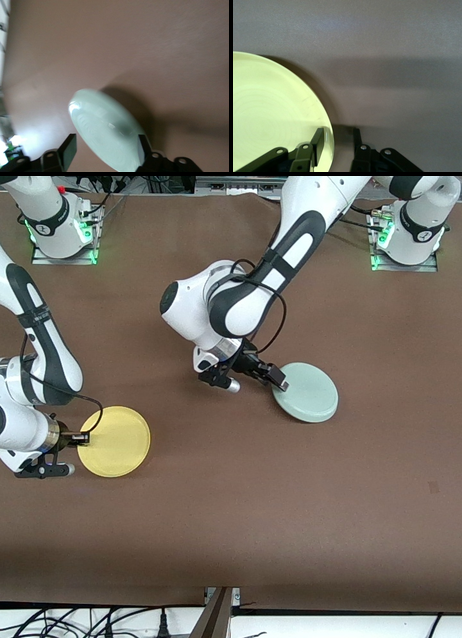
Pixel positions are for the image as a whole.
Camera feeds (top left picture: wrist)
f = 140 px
(1) The green plate @ (104, 125) is how far from the camera in mm?
Solution: approximately 210 mm
(2) what is distance of the surface at (34, 8) to the camera
(Unit: mm)
Solution: approximately 360 mm
(3) Which is farther from the spot the photo was taken from, the surface at (101, 146) or the surface at (28, 52)?
Solution: the surface at (28, 52)
(4) Which of the surface at (30, 119) and the surface at (71, 116) is at the front, depth-wise?
Solution: the surface at (71, 116)
(5) Is the surface at (186, 38) nearer to the camera than the surface at (70, 20), or the other way round?
Solution: the surface at (186, 38)
